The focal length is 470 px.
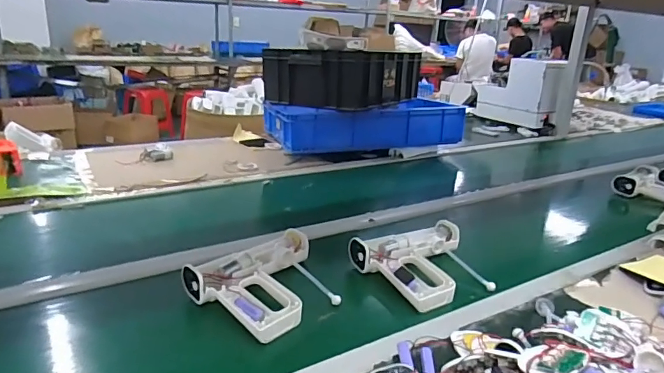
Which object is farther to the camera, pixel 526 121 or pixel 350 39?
pixel 526 121

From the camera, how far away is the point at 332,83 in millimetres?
1333

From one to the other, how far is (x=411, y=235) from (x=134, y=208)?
22.97 inches

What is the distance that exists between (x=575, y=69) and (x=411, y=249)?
135.8cm

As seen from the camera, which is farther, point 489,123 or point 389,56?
point 489,123

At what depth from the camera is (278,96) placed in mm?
1466

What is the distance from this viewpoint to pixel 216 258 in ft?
2.428

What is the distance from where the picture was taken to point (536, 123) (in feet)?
6.158

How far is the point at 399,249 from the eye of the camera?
32.09 inches

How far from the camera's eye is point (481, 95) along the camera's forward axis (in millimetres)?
2100

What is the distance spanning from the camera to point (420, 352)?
58.0cm

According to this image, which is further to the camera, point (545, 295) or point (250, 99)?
point (250, 99)

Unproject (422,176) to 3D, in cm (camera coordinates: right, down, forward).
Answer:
(28.5, -3.1, 147.1)

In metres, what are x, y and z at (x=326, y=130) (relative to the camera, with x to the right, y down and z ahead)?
(-0.016, -0.166, 1.384)

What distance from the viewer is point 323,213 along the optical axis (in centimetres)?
107.0

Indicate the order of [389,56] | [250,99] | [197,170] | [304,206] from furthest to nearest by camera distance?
[250,99]
[389,56]
[197,170]
[304,206]

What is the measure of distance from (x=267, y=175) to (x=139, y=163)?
35.6 cm

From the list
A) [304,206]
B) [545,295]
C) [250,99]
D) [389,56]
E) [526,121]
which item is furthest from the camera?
[250,99]

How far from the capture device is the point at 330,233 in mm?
897

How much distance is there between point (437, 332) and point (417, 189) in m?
0.803

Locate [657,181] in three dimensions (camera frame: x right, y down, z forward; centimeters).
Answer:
(88.4, -1.5, 127.4)

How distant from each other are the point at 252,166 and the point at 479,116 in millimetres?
1237

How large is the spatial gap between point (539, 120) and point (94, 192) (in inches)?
63.47
